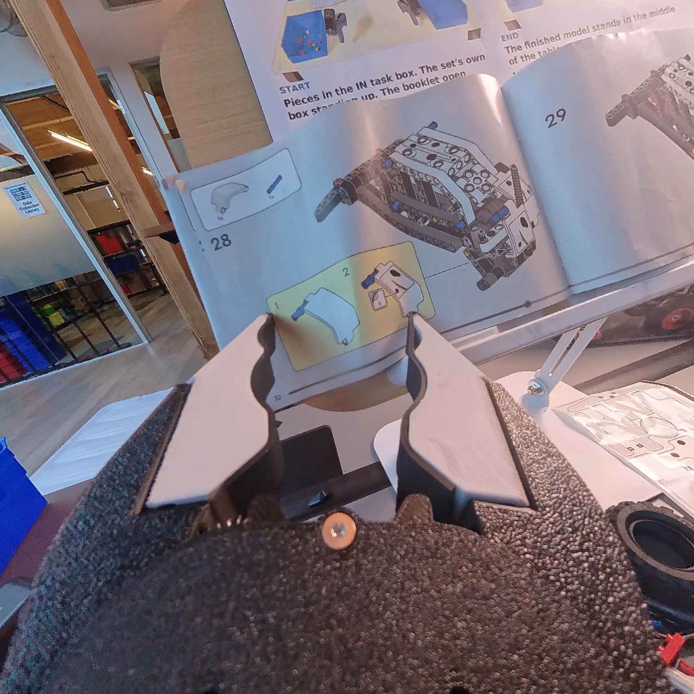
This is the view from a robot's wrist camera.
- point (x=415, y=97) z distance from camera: 15.0cm
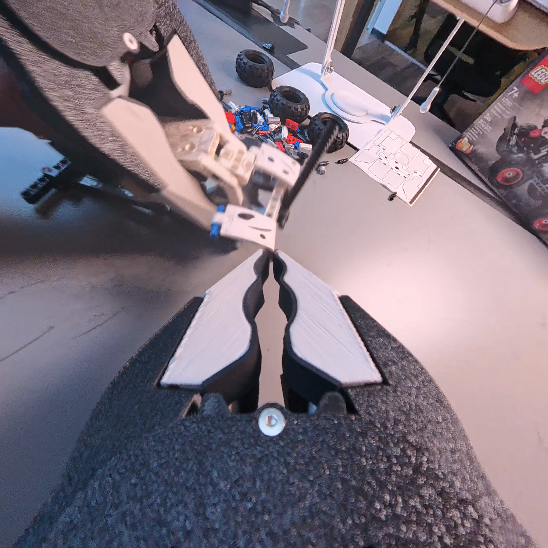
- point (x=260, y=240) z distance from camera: 13.6cm
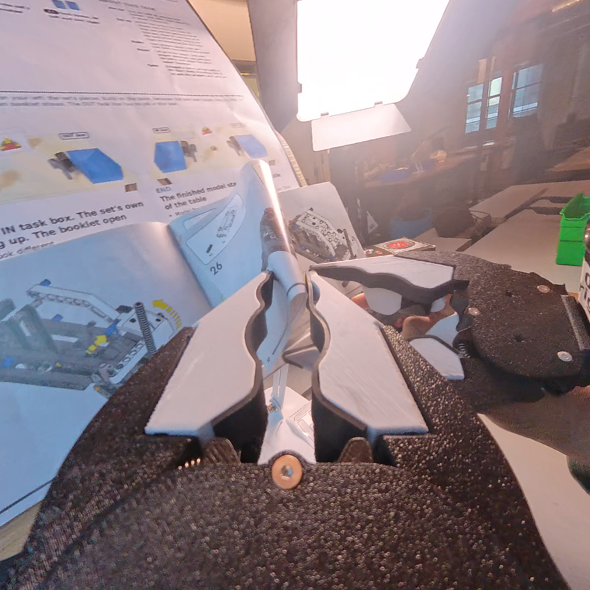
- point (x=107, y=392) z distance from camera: 15.9cm
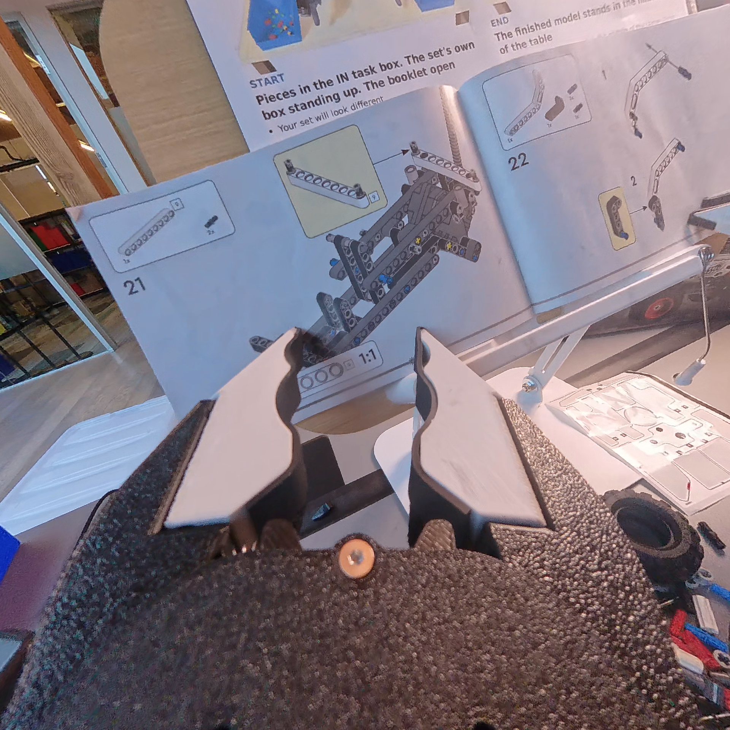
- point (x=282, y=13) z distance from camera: 13.9cm
